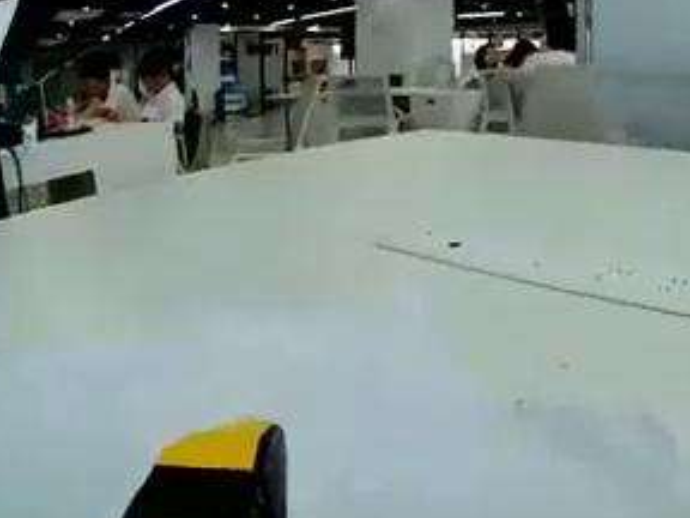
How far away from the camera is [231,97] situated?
5.30 m

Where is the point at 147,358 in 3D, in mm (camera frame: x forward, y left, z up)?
(236, 101, -50)

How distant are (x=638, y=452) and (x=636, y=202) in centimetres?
35.6

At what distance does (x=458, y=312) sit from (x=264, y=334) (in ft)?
0.33

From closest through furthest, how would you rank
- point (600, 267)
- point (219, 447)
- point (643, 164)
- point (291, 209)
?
point (219, 447)
point (600, 267)
point (291, 209)
point (643, 164)

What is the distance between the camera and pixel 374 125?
11.088ft

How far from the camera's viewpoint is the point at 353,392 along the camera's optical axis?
20.0 centimetres

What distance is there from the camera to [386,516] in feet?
0.45

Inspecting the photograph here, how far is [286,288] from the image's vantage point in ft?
1.00

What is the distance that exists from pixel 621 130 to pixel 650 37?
0.26m

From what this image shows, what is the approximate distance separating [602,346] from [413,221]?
0.23m

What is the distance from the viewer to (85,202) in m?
0.60

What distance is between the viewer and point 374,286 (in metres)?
0.30

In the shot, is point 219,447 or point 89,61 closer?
point 219,447

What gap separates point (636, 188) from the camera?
0.47 m

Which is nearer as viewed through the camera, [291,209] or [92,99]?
[291,209]

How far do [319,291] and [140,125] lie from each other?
199.4cm

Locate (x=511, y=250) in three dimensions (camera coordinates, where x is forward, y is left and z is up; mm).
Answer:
(331, -113, 5)

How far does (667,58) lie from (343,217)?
0.86 m

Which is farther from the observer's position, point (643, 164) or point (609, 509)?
point (643, 164)

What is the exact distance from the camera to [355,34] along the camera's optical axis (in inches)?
184.47

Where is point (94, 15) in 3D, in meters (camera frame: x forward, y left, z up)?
(5.683, 3.662, 2.993)

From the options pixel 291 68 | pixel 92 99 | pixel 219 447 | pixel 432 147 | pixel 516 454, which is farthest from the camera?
pixel 291 68
